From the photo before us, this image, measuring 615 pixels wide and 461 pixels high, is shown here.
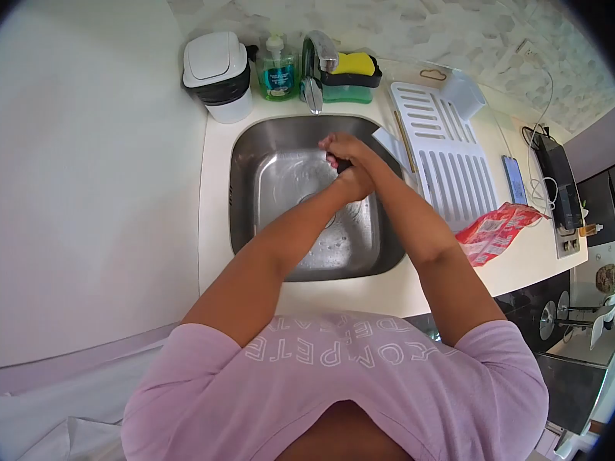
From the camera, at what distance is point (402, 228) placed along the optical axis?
332 mm

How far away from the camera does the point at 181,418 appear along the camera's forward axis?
4.08 inches

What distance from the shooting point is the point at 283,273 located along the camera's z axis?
12.14 inches

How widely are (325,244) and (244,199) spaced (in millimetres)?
260

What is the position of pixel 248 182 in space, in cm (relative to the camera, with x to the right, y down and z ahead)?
(-16.4, -13.5, 64.3)

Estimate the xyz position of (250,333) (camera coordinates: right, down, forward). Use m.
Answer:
(-0.054, 0.100, 0.209)

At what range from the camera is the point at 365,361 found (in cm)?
18.8

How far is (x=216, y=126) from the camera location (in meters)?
0.502

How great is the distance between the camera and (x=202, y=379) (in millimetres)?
137

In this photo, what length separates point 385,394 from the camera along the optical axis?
13.9cm

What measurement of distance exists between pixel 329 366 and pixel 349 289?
0.261 meters

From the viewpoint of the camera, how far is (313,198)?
38.2 cm

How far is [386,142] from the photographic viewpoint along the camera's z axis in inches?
19.43

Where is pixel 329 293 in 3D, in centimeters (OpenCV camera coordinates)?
(4.2, 11.9, 43.5)
